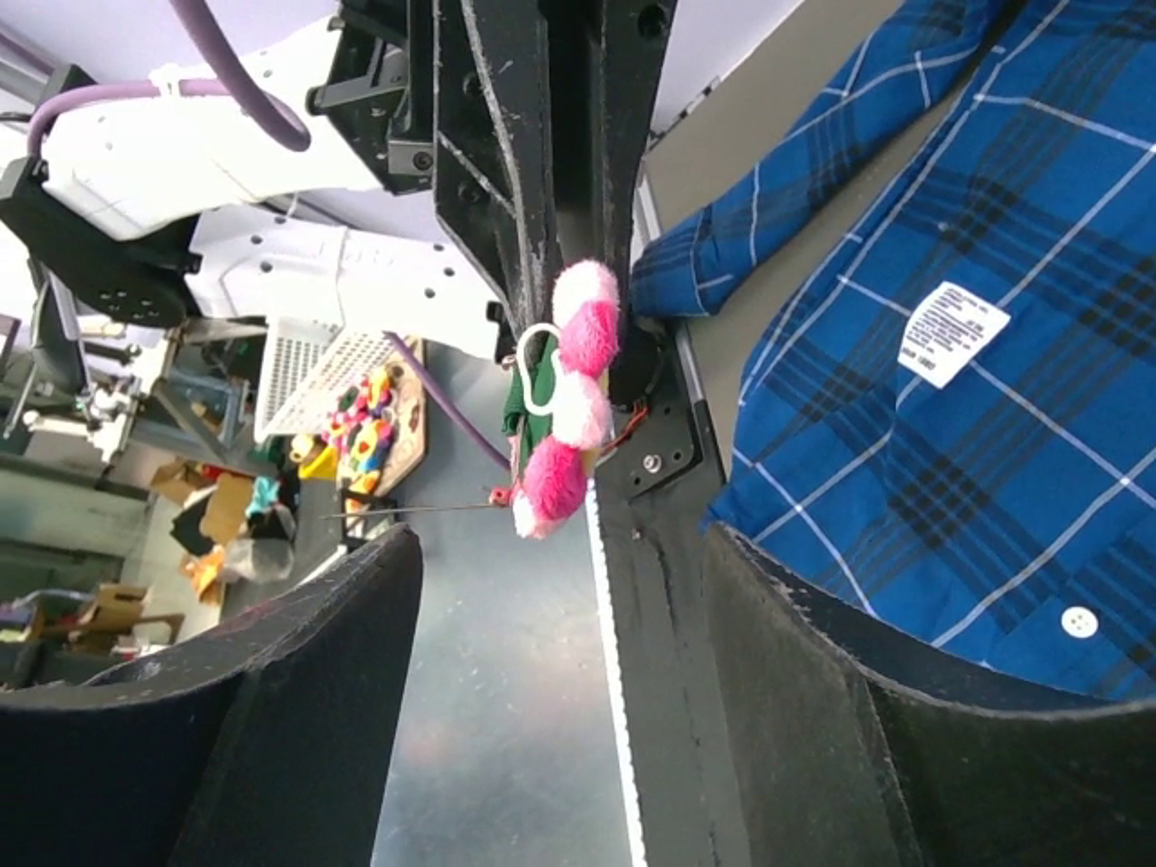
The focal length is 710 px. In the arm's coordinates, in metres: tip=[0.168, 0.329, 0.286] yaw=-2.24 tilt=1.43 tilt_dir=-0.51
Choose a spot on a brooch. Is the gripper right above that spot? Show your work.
Brooch: at (569, 400)
Spot straight below the gripper: (560, 535)
Offset right in the picture ≈ 0.017 m
Offset up in the picture ≈ 0.020 m
Picture right, in the arm's axes = (cos(yaw), sin(yaw)) = (cos(-2.24), sin(-2.24)) = (-0.620, -0.784)
Picture up, in the arm's axes = (-sin(yaw), cos(yaw)) = (0.784, -0.620)
Move = offset right × picture right + offset up × picture up = 0.017 × (-0.620, -0.784) + 0.020 × (0.784, -0.620) = (0.005, -0.026) m
Target = tip + move = (0.168, 0.329) + (0.005, -0.026) = (0.173, 0.303) m
Length of the move = √(0.005² + (-0.026)²) = 0.026 m
Lined up (within 0.02 m)? 0.026 ≥ 0.02, so no
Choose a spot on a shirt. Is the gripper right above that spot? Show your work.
Shirt: at (978, 434)
Spot straight below the gripper: (560, 535)
Offset right in the picture ≈ 0.017 m
Offset up in the picture ≈ 0.118 m
Picture right, in the arm's axes = (cos(yaw), sin(yaw)) = (cos(-2.24), sin(-2.24)) = (-0.620, -0.784)
Picture up, in the arm's axes = (-sin(yaw), cos(yaw)) = (0.784, -0.620)
Move = offset right × picture right + offset up × picture up = 0.017 × (-0.620, -0.784) + 0.118 × (0.784, -0.620) = (0.082, -0.086) m
Target = tip + move = (0.168, 0.329) + (0.082, -0.086) = (0.250, 0.243) m
Length of the move = √(0.082² + (-0.086)²) = 0.119 m
Lined up (within 0.02 m)? 0.119 ≥ 0.02, so no
